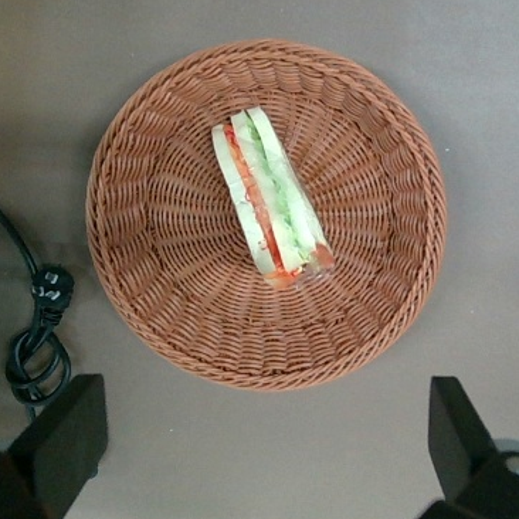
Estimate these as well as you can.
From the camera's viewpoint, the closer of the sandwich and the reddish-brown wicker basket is the sandwich.
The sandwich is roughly 5.1 centimeters across.
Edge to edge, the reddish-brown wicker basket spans 29.0 centimeters.
